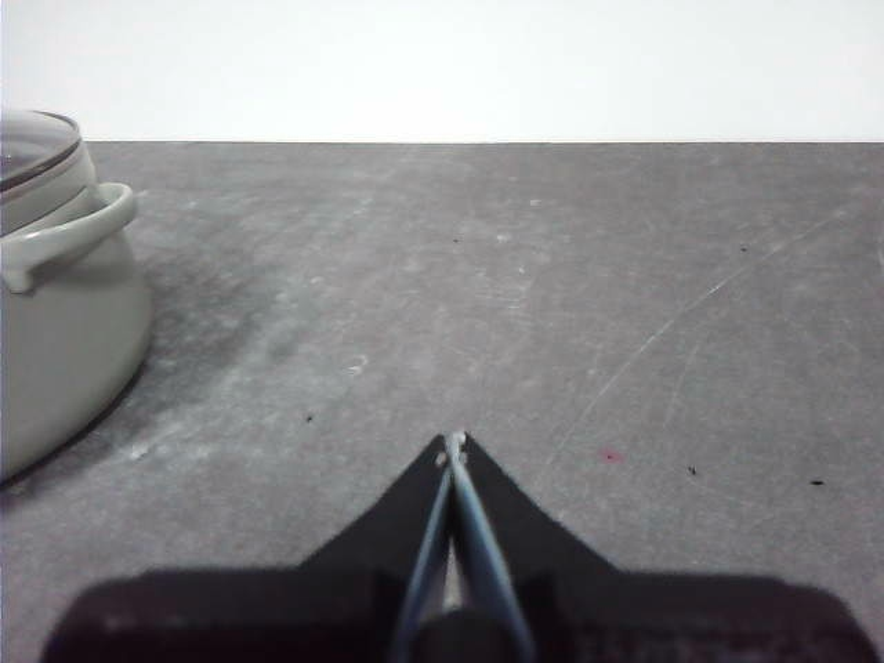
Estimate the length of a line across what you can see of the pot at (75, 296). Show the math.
Actual span ≈ 16.5 cm
Edge pixels: (75, 125), (75, 431)
Apparent span = 431 − 125 = 306 px
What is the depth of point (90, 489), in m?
0.301
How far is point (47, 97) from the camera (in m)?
0.867
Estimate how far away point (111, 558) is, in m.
0.266
